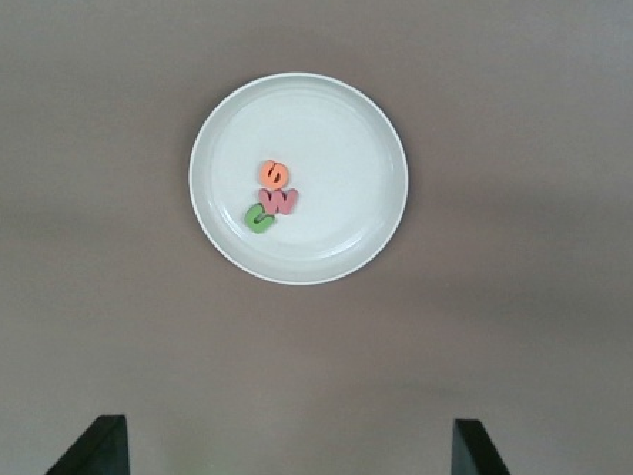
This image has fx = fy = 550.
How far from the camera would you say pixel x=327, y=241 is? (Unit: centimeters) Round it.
Roughly 54 cm from the viewpoint.
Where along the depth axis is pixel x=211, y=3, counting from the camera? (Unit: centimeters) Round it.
It's roughly 47 cm from the lens.
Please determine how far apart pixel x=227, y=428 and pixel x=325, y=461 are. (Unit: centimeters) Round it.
~12 cm
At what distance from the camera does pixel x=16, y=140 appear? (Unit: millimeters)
519 mm, roughly.
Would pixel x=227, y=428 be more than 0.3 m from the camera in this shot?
Yep.
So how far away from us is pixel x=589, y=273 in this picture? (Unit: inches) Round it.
Roughly 22 in.
